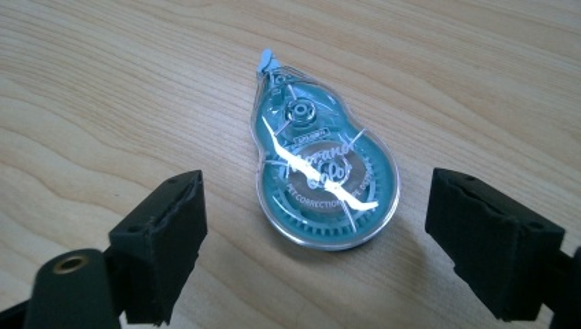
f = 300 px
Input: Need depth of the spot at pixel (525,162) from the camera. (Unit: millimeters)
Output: 122mm.
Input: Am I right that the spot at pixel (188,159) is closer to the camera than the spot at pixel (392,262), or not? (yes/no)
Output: No.
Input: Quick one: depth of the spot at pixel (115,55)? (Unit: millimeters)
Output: 158mm.
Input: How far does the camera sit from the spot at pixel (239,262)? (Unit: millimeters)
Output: 108mm.
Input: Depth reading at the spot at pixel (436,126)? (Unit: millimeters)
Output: 131mm.
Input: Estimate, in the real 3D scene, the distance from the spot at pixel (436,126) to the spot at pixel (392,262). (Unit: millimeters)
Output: 64mm.
